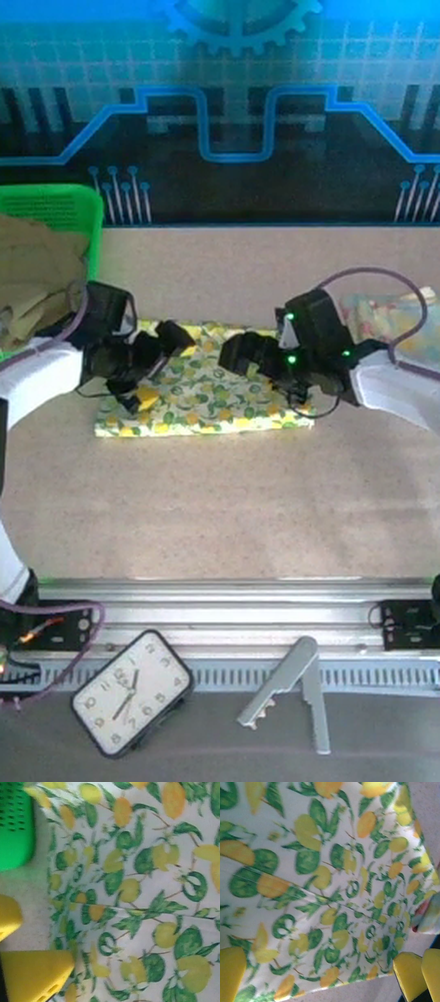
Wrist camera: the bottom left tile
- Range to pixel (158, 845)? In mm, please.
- I'd estimate 189 millimetres.
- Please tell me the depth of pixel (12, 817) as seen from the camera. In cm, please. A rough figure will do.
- Looks like 34 centimetres.
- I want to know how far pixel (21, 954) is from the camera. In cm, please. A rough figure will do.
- I'd estimate 24 centimetres.
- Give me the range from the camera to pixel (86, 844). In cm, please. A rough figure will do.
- 26 centimetres.
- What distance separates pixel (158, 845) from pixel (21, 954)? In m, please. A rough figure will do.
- Roughly 0.14 metres in a straight line.
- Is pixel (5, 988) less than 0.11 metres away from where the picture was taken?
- no
